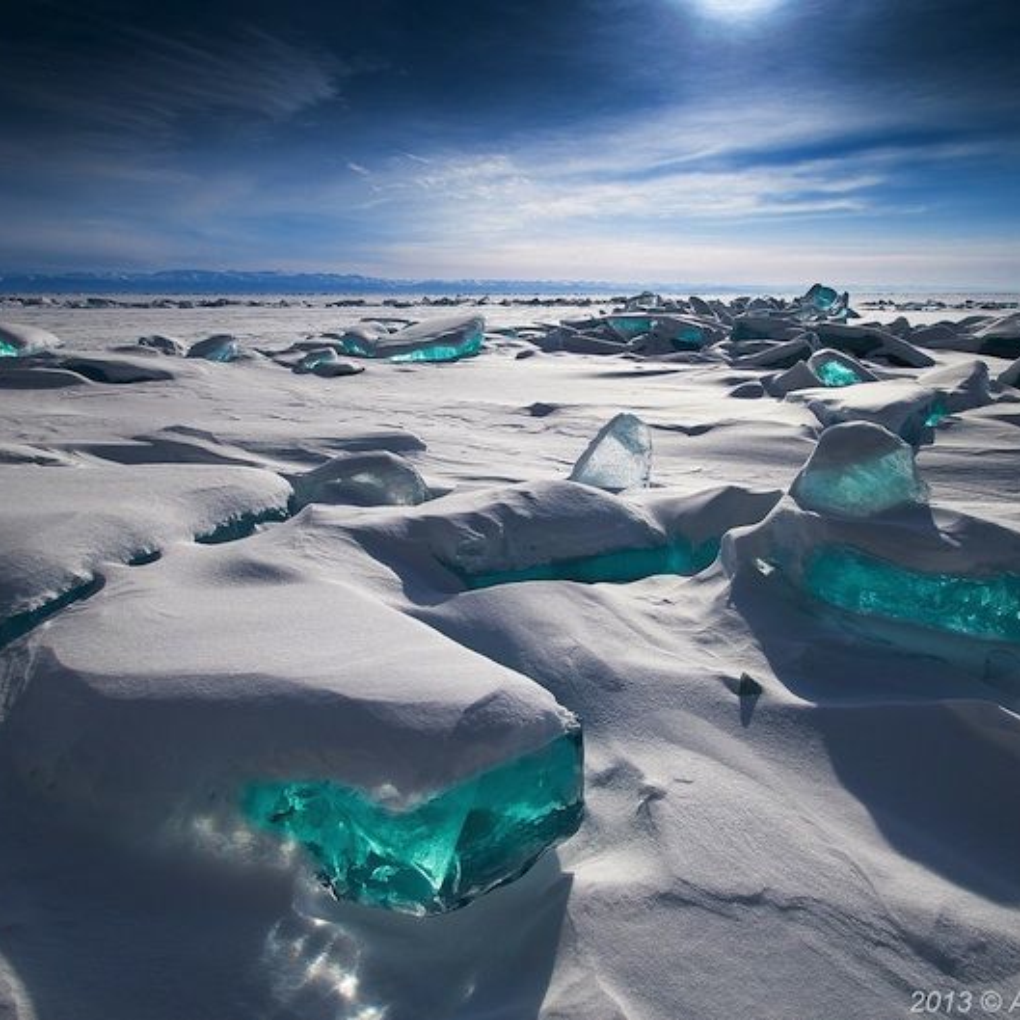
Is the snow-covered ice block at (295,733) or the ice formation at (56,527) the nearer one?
Depth-wise, of the snow-covered ice block at (295,733) and the ice formation at (56,527), the nearer is the snow-covered ice block.
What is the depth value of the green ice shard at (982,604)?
The camera sees the green ice shard at (982,604) at a depth of 220.9 cm.
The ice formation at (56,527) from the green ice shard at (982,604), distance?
As the crow flies, the ice formation at (56,527) to the green ice shard at (982,604) is 235.0 cm.
